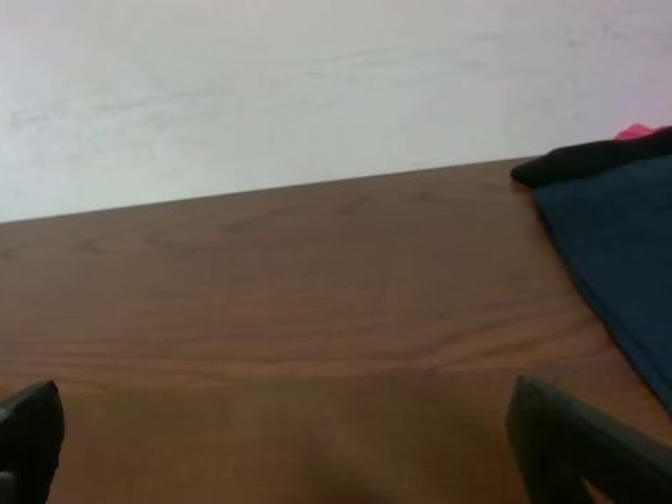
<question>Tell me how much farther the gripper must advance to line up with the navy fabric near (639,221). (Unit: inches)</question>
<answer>11.0 inches.</answer>
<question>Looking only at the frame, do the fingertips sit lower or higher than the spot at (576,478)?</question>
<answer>Higher.</answer>
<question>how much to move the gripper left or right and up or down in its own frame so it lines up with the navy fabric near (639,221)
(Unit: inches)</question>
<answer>Right by 11.6 inches / down by 2.5 inches.</answer>
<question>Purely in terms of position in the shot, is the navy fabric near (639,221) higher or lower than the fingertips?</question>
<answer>Higher.</answer>
